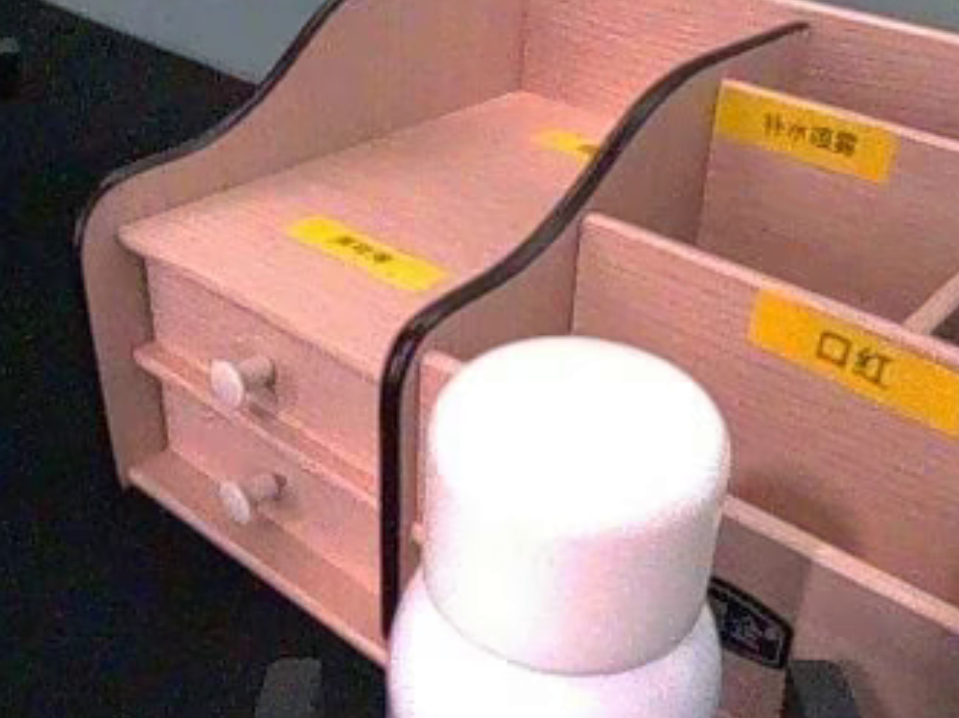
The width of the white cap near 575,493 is 3.3 cm.
